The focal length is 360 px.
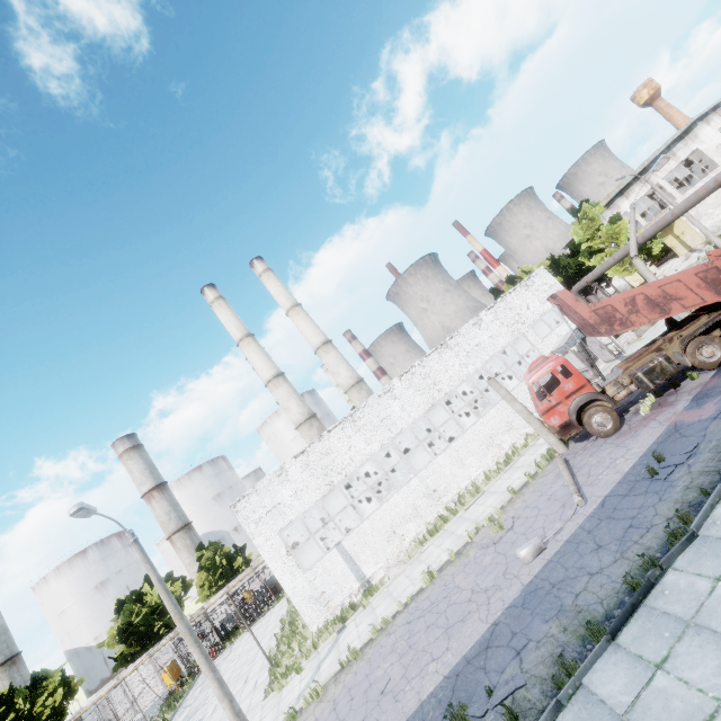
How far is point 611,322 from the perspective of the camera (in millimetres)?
14219

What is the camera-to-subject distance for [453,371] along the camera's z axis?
76.6 feet

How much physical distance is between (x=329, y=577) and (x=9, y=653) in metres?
96.0

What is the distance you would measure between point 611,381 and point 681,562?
917cm

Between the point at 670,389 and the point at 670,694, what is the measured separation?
12495 mm

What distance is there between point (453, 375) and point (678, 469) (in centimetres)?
1370

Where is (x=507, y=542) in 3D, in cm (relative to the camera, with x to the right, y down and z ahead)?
(534, 661, 1309)

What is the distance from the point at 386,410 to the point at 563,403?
9.89 metres

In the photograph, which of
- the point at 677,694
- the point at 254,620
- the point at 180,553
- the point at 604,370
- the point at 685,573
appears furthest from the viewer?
the point at 180,553

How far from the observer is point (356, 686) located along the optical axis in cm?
1185

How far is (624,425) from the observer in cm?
1465

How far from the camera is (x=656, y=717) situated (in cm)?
546

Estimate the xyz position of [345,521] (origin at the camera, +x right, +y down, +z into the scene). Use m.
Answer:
(-1.54, 16.27, 36.53)

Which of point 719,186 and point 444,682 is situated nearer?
point 444,682

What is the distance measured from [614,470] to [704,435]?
8.94ft

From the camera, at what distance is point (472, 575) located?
12828 millimetres

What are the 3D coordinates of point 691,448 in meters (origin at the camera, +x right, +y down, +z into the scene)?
(9.42, 2.52, 10.27)

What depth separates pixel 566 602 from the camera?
28.5 ft

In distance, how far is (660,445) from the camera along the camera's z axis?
1160cm

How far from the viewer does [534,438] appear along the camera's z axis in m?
20.8

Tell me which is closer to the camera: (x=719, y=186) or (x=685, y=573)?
(x=685, y=573)

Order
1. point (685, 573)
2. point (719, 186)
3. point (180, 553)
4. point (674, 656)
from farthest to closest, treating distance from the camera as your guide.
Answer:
1. point (180, 553)
2. point (719, 186)
3. point (685, 573)
4. point (674, 656)

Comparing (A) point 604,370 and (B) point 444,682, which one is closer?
(B) point 444,682
